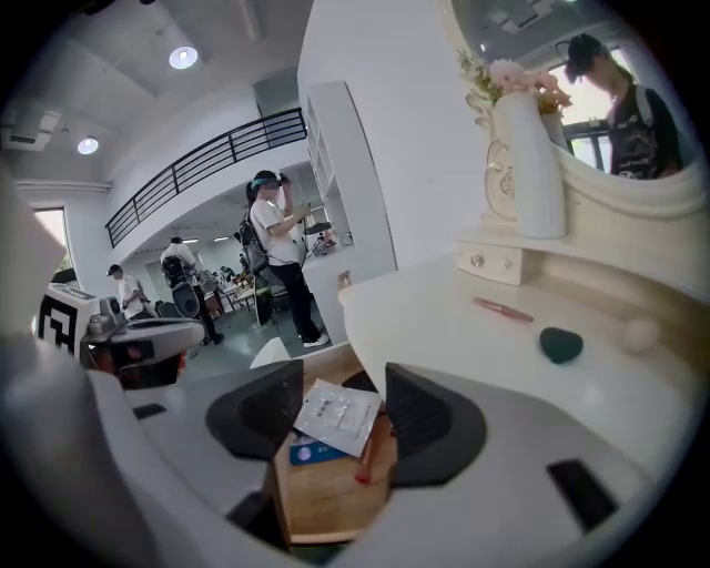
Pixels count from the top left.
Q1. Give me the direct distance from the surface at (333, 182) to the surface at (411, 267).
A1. Roughly 94.9 cm.

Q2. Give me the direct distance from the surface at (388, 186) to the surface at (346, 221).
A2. Roughly 81.5 cm.

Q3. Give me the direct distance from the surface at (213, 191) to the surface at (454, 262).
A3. Roughly 394.4 cm.

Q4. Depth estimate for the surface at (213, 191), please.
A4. I'd say 249.1 cm.

